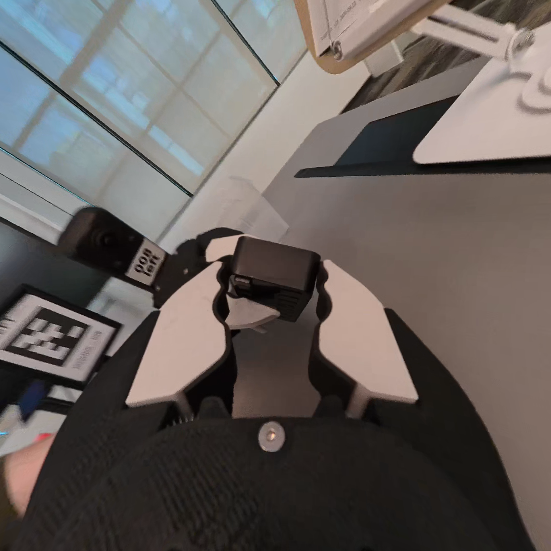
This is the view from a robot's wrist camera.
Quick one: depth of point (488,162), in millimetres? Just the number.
198
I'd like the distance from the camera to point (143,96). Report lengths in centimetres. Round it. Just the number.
222
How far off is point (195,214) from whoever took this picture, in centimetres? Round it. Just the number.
266
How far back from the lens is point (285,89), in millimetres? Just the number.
2526
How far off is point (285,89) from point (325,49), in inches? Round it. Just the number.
116
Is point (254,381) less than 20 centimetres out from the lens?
No
